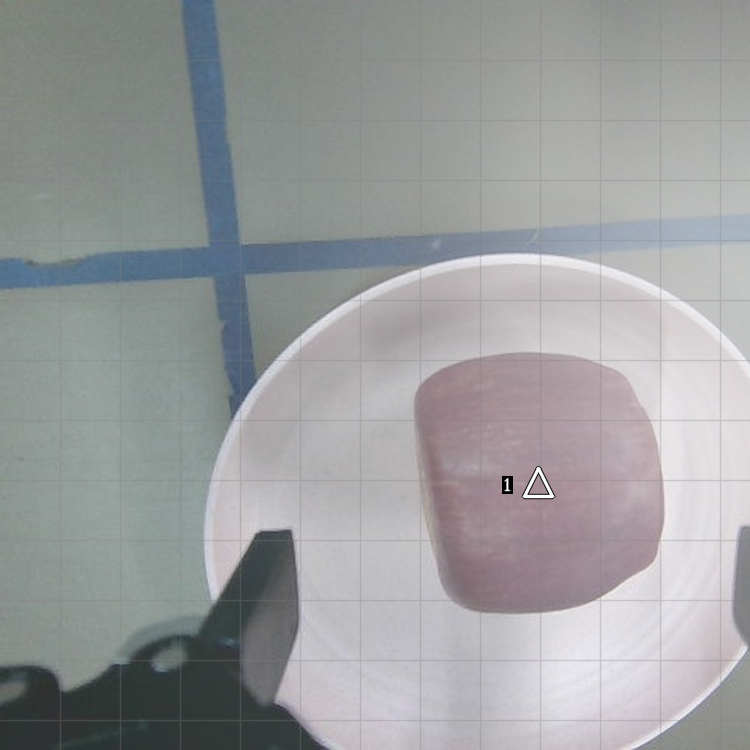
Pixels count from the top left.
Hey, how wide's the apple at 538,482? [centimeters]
6.3 cm

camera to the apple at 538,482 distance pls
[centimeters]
18.4 cm

